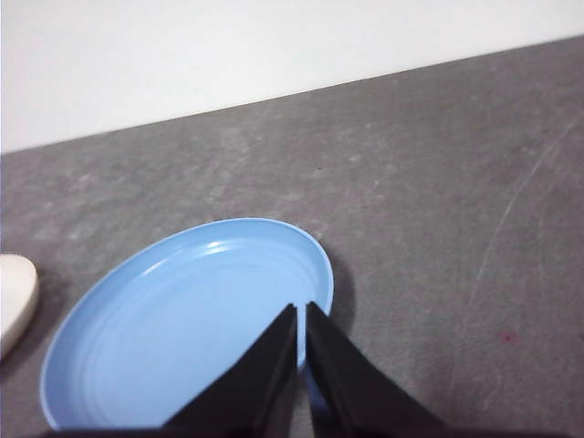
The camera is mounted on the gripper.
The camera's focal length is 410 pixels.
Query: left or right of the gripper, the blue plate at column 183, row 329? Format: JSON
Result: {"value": "left"}
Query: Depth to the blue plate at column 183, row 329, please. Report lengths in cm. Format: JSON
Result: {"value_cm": 29.9}
